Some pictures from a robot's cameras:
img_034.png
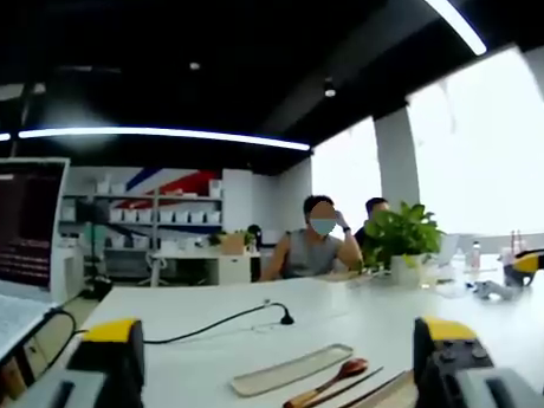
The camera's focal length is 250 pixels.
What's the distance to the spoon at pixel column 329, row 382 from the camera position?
29.5 cm
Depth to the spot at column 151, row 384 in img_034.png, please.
26.9 cm
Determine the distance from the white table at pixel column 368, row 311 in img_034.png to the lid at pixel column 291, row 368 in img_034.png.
38.2 cm
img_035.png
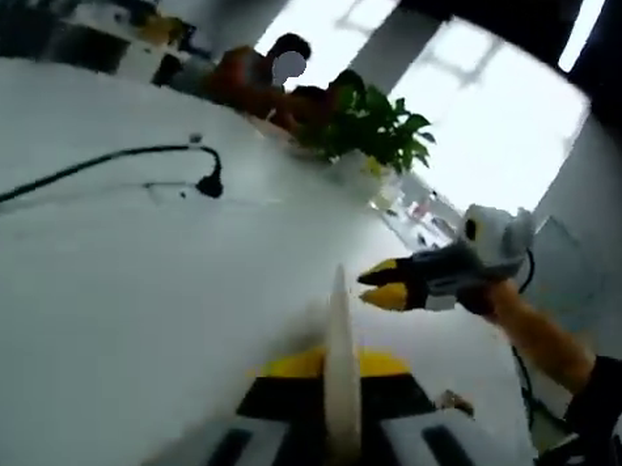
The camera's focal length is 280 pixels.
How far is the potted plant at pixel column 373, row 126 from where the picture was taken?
84.6 cm
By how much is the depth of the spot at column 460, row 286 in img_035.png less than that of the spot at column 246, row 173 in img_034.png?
548.0 cm
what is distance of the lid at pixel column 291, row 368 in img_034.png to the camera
35.5 cm
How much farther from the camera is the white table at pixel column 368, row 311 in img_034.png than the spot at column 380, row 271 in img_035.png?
34.7 cm
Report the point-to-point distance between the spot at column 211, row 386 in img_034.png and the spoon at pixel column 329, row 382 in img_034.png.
18.0 cm
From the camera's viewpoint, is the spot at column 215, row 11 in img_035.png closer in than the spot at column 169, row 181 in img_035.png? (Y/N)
N
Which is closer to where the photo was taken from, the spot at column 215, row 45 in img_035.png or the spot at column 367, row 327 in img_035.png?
the spot at column 367, row 327 in img_035.png
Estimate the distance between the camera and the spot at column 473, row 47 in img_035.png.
187.6 cm
